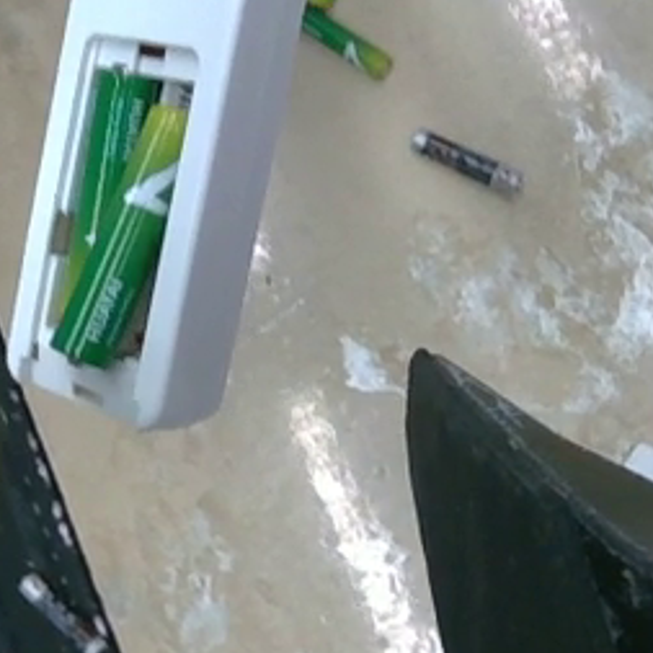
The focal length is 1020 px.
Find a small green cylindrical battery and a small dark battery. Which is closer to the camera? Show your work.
Small green cylindrical battery: pixel (117, 272), depth ≈ 16.0 cm
Small dark battery: pixel (489, 171), depth ≈ 37.8 cm
Depths: 16.0 < 37.8
Answer: small green cylindrical battery
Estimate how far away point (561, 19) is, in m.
0.38
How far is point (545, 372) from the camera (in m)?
0.37
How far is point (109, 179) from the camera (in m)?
0.17
